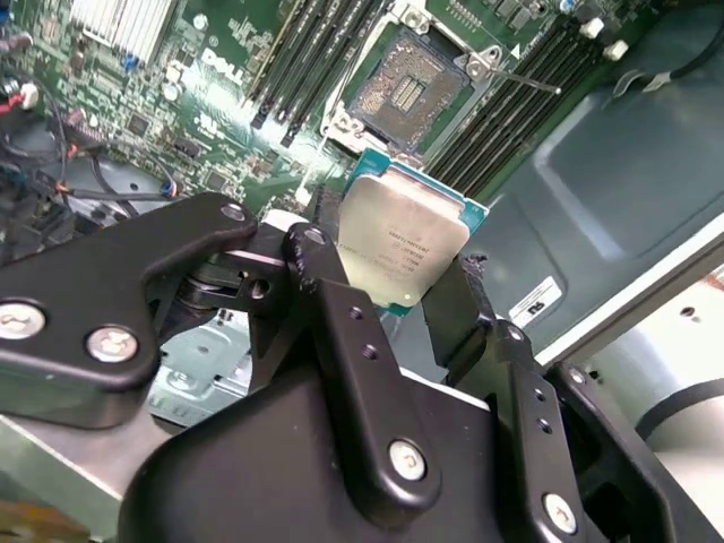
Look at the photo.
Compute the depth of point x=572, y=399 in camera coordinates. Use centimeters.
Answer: Somewhere near 10.4 centimetres.
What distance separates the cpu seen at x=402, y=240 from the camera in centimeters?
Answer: 14.5 centimetres from the camera.
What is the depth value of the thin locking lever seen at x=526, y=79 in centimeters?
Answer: The thin locking lever seen at x=526, y=79 sits about 26.6 centimetres away.
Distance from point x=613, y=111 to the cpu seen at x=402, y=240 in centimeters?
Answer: About 18.8 centimetres.
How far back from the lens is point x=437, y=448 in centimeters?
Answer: Looks like 7.6 centimetres.
